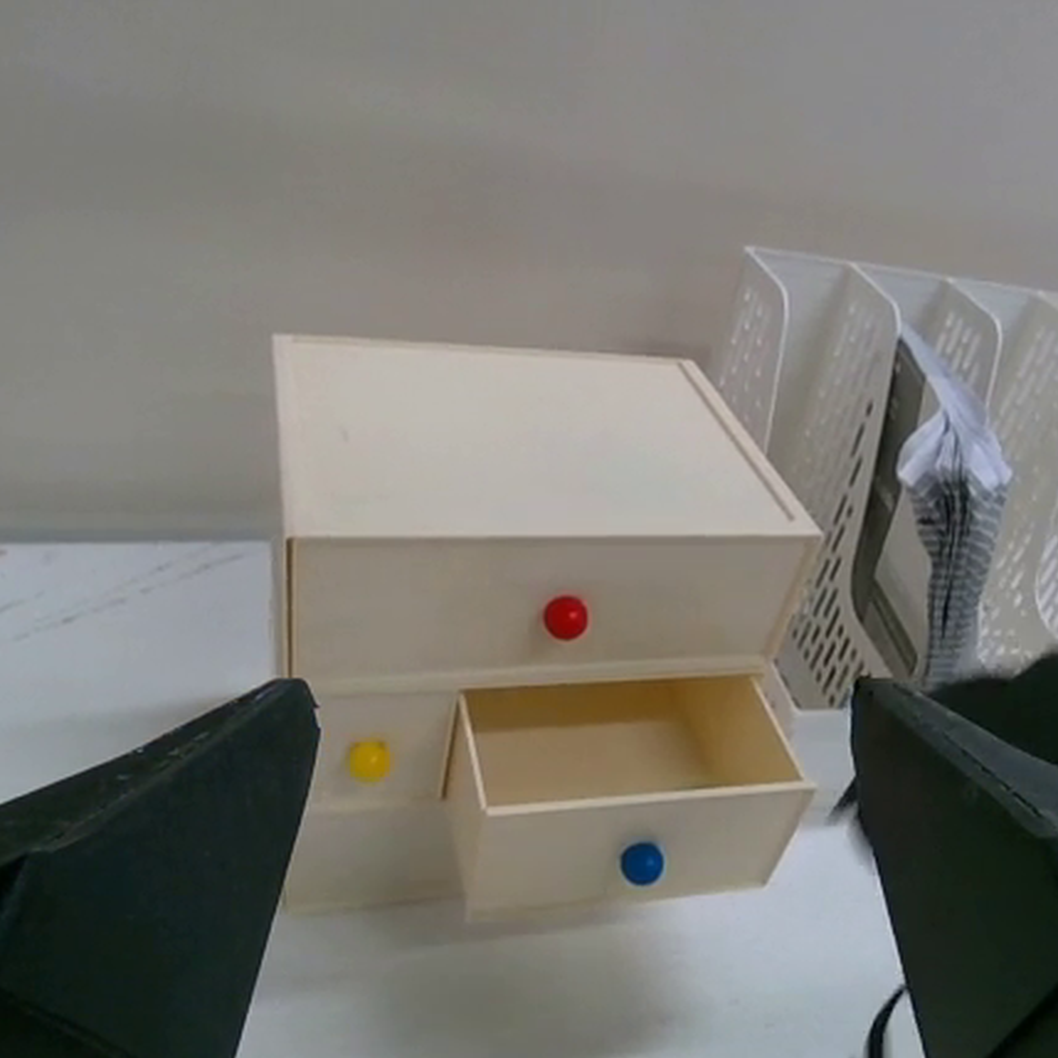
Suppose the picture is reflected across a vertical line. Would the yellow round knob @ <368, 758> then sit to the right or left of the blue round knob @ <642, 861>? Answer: right
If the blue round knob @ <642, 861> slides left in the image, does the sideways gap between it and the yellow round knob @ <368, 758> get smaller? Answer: yes
